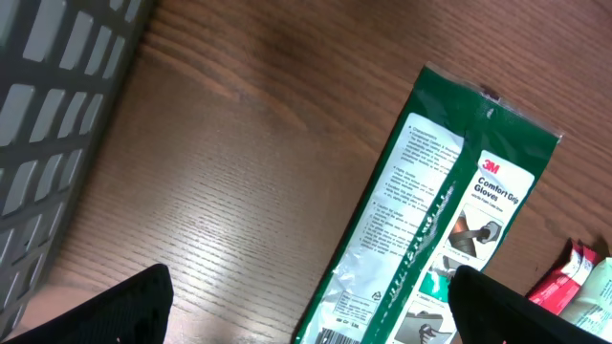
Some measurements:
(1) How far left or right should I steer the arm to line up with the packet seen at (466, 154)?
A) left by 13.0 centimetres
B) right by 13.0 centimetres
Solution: B
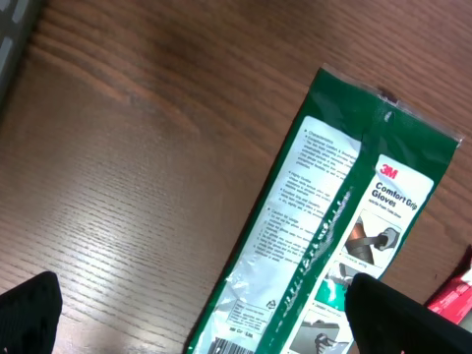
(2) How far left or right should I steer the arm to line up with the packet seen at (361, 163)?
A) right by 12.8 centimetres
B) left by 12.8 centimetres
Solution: A
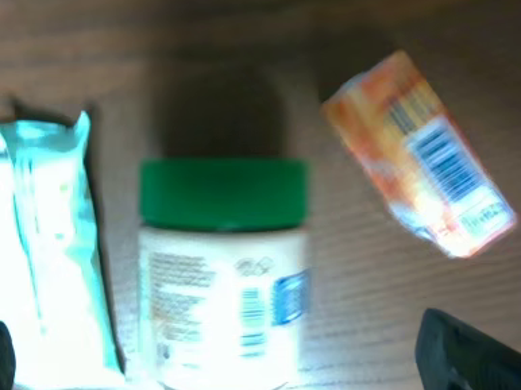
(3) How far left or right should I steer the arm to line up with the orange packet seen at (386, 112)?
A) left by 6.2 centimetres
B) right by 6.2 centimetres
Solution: B
